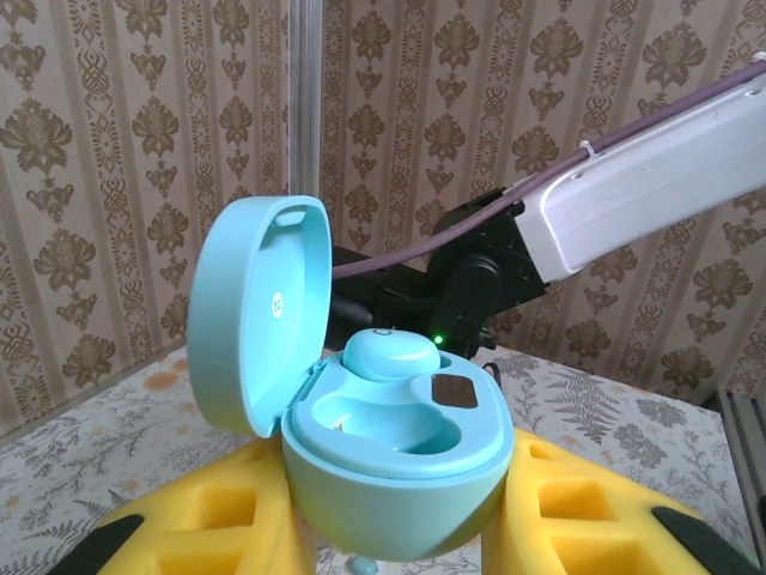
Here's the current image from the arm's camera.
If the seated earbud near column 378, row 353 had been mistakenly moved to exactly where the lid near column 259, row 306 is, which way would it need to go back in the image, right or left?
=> right
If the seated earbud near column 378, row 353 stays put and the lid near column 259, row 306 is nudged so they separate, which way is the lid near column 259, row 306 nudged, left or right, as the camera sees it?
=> left
